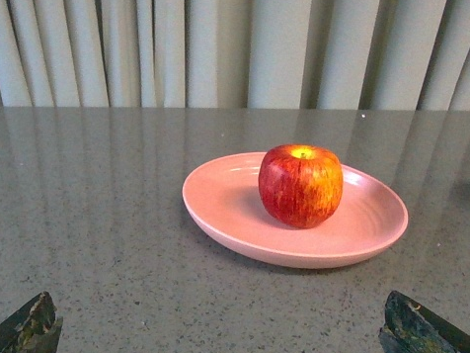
Which is closer to the hand's fingertips, the apple or the shallow pink plate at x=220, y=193? -> That's the apple.
